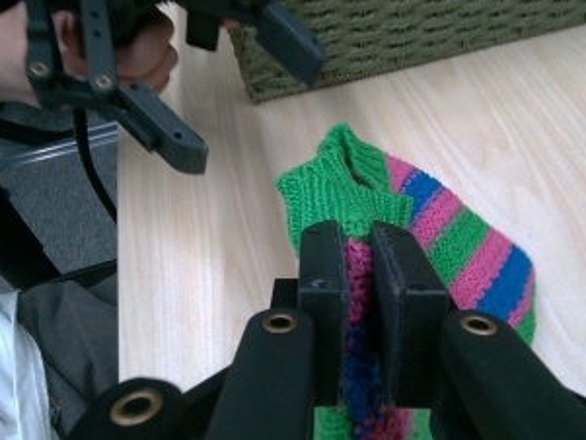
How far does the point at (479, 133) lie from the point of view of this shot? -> approximately 10.9 inches
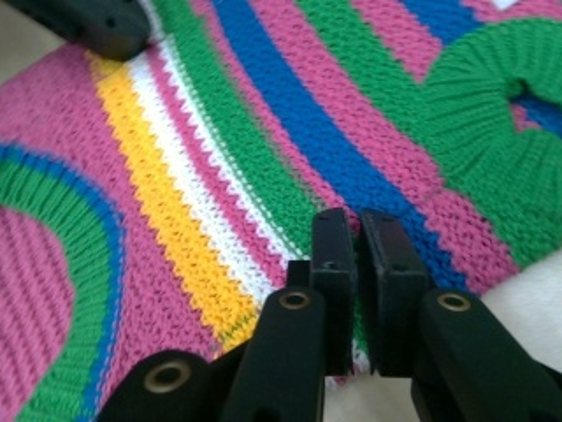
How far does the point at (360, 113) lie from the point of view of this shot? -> approximately 4.6 inches
